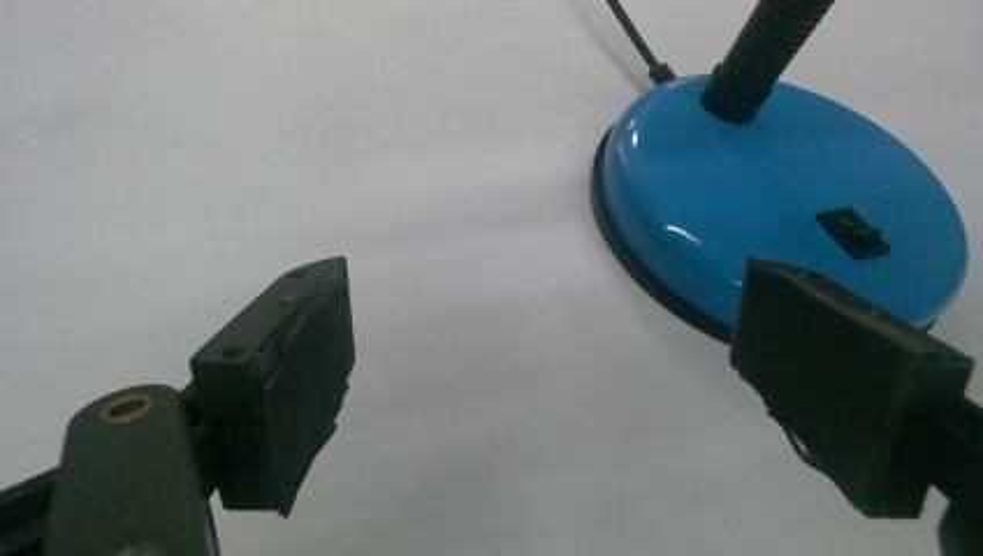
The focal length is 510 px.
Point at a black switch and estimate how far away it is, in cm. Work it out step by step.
Pixel: (861, 237)
Opposite edges: (835, 211), (878, 254)
Span in pixels = sqrt((878 - 835)^2 + (254 - 211)^2) = 61 px
Physical span ≈ 2.0 cm
Distance from the camera = focal length * physical span / span in pixels = 510 * 2.0 / 61 = 16.7 cm
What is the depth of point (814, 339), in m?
0.080
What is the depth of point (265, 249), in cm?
17.6
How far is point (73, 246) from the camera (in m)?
0.169
